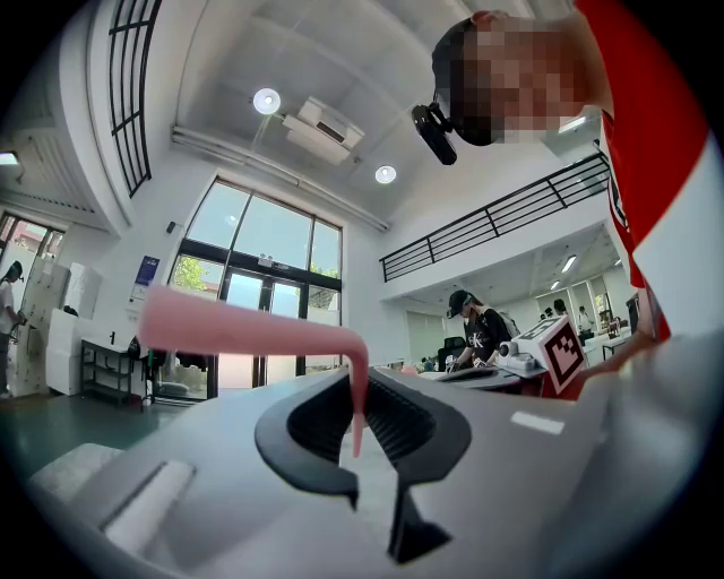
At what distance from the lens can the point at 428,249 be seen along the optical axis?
422.5cm

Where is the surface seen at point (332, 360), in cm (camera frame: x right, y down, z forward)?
(-63.2, 166.6, 367.2)

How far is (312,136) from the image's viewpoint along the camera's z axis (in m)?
2.934

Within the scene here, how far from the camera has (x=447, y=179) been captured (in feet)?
13.350

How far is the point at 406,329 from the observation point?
5389 mm

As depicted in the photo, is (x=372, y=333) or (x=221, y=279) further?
(x=372, y=333)

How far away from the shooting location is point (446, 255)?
387.0cm

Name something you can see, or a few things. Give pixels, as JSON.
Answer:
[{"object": "straw", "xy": [225, 331]}]

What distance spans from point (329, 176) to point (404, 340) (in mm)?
5555

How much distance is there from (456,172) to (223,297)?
629.4 centimetres

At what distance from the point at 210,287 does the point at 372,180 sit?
522.0 centimetres

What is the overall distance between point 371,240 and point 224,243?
4058 millimetres

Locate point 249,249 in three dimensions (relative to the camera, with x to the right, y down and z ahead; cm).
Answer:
(-227.2, -78.0, 311.7)

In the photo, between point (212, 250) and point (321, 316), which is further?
point (321, 316)

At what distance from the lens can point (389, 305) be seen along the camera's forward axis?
5126mm

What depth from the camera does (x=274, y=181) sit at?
137.91 inches

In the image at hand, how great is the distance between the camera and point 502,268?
10.988ft
